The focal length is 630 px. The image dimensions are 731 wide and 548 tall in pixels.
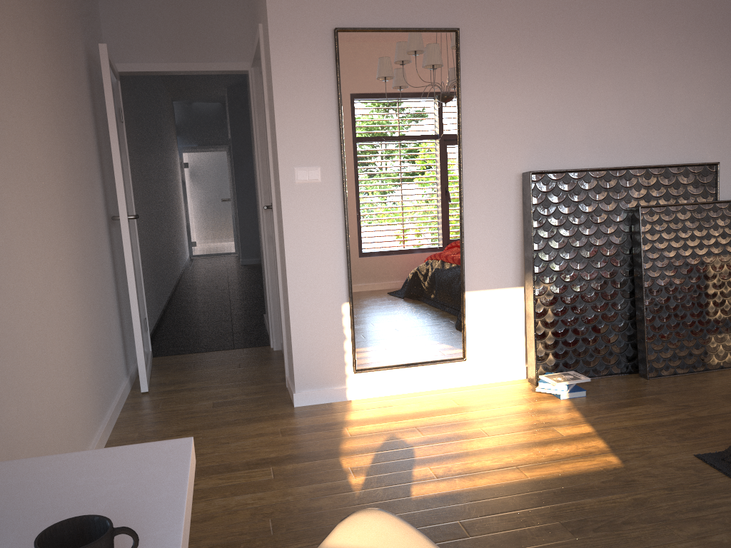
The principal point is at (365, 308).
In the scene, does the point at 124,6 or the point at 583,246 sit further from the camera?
the point at 124,6

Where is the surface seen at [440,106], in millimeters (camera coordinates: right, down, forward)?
(408, -1107, 3460)

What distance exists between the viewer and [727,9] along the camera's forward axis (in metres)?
3.75

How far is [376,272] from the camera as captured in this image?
11.6 ft

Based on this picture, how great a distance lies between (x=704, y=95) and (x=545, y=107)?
41.5 inches

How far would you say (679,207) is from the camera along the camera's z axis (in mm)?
3727

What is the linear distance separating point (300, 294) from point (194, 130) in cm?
955

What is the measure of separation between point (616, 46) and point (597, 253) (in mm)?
1190

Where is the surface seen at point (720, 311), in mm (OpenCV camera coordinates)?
(2147, 16, 3821)

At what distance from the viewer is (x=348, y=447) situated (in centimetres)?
297

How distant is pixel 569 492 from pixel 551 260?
5.23 feet

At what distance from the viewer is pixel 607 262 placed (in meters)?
3.74

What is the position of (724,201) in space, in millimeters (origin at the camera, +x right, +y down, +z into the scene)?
(2142, -640, 3775)

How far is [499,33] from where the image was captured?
3.47 metres

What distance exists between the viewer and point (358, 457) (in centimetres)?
287

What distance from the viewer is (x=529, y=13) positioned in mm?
3493

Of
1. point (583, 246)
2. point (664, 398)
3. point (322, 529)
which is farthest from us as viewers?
point (583, 246)

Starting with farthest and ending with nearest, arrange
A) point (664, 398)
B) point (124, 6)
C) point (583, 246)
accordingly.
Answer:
point (124, 6) → point (583, 246) → point (664, 398)

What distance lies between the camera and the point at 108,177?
4076 mm

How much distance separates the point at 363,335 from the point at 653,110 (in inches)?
86.0

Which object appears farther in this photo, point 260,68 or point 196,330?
point 196,330

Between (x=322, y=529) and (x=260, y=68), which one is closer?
(x=322, y=529)

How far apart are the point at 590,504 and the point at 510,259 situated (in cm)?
171
